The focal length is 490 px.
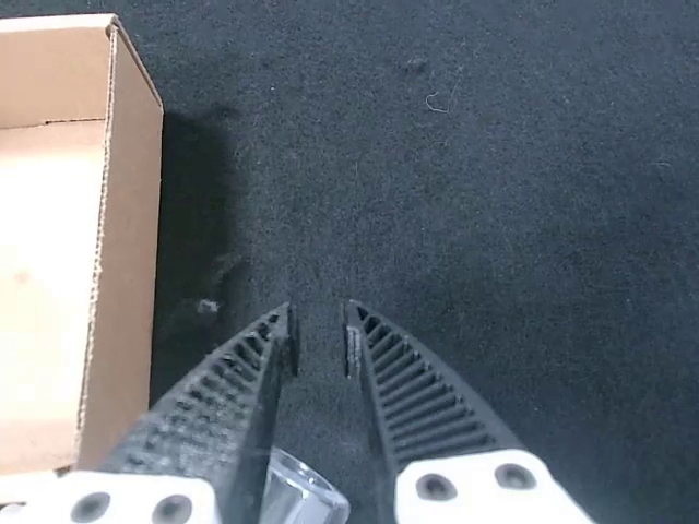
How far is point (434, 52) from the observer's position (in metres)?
0.22

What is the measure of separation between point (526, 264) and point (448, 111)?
7.3 centimetres

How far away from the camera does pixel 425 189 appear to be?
201 millimetres

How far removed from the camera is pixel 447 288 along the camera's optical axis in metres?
0.19

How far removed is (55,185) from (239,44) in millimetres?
102

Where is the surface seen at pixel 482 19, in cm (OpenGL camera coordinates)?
(6.3, 10.9, -22.7)

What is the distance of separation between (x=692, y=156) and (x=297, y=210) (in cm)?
16.1

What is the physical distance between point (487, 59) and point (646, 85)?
0.221 ft

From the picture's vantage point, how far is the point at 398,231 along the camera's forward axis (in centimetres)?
19.5

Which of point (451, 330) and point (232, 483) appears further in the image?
point (451, 330)

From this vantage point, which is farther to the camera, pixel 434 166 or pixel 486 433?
pixel 434 166

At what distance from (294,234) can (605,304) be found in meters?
0.12

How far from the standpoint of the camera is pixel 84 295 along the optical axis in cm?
18.9

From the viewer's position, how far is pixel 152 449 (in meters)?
0.09

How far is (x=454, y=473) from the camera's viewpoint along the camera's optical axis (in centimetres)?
7.9

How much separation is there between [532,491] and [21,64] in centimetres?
21.2

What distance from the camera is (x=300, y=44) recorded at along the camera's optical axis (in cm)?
22.8

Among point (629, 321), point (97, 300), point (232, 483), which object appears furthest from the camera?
point (629, 321)

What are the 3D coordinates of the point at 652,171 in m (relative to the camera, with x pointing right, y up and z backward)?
(0.123, 0.034, -0.199)

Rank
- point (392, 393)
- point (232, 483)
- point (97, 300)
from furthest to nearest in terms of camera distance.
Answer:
point (97, 300) → point (392, 393) → point (232, 483)

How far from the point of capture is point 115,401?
14.7 centimetres

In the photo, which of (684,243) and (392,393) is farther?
(684,243)

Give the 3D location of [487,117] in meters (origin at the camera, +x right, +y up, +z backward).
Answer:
(0.061, 0.059, -0.210)
